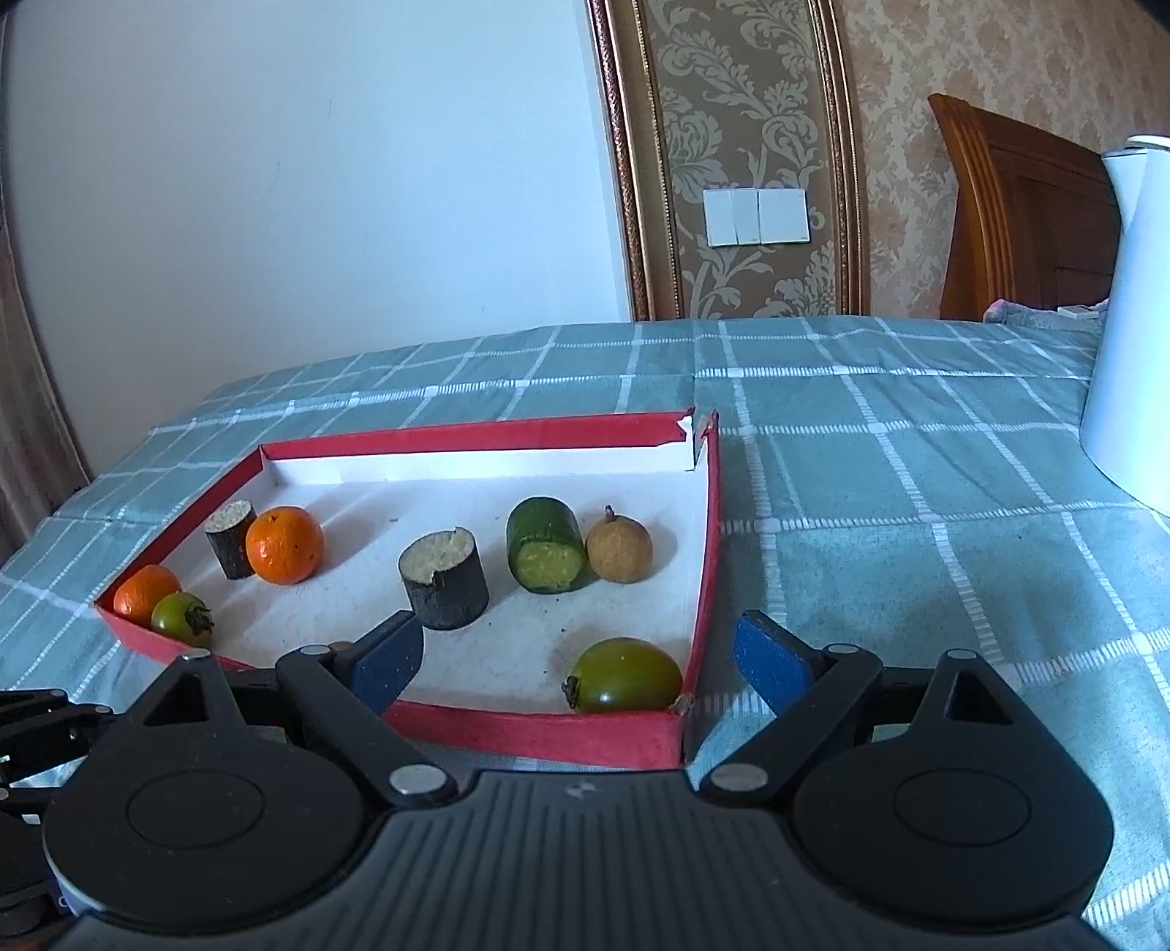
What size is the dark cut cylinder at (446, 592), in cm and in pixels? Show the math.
Physical size ≈ 4.3 cm
Edges: (430, 533), (457, 628)
Apparent size = sqrt((457 - 430)^2 + (628 - 533)^2) = 99 px
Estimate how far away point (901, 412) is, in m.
0.334
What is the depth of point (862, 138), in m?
0.704
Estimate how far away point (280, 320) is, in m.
0.819
